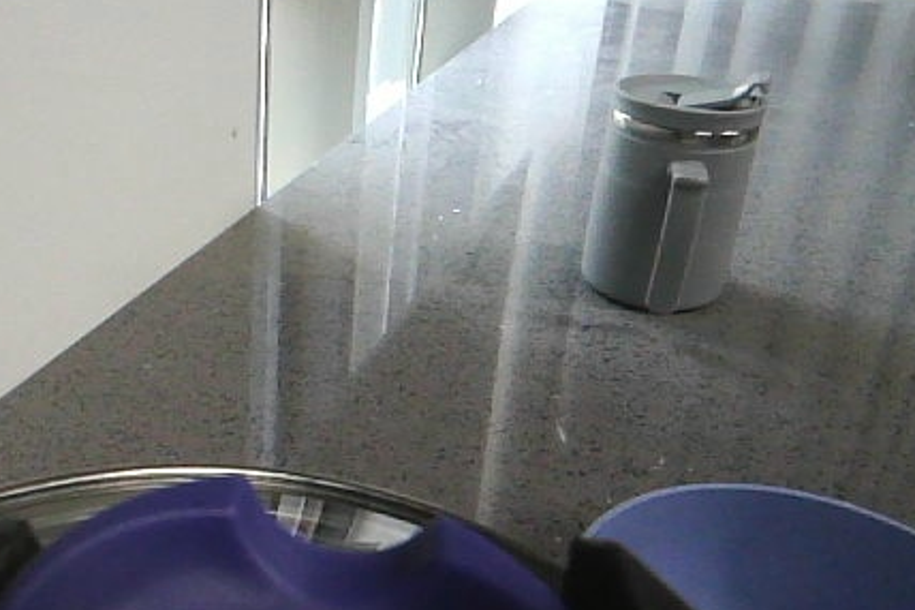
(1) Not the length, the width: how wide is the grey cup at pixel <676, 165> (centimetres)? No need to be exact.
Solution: ~8 centimetres
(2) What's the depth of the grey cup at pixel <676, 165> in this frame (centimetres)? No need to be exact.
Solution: ~58 centimetres
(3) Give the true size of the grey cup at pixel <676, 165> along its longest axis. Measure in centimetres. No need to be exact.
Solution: ~14 centimetres
